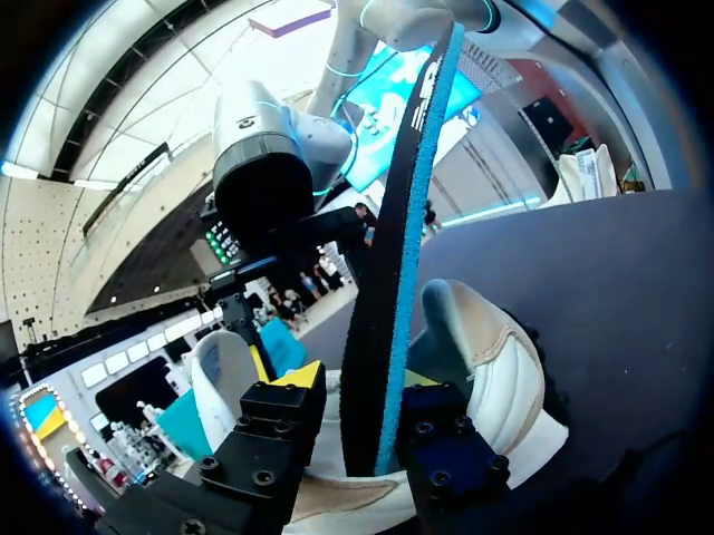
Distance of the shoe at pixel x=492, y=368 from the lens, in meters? Approx. 0.070 meters.
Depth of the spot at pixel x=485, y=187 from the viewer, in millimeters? Approx. 3259 millimeters.
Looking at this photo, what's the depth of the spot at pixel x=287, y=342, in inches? Approx. 23.7 inches.
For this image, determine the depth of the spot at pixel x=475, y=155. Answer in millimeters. Approx. 2933 millimeters.
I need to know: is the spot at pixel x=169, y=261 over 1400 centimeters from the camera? Nope.
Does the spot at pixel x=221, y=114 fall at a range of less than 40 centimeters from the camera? Yep.
